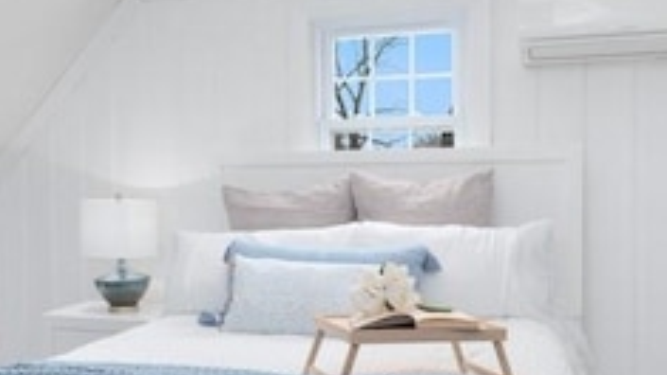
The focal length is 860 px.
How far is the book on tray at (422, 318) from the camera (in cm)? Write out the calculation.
Opposite edges: (351, 321), (478, 317)
Real size: about 29.8 cm
Size in the image = sqrt((478 - 351)^2 + (321 - 317)^2) = 127 px
Depth = focal length * real size / size in the image = 860 * 29.8 / 127 = 201.8 cm
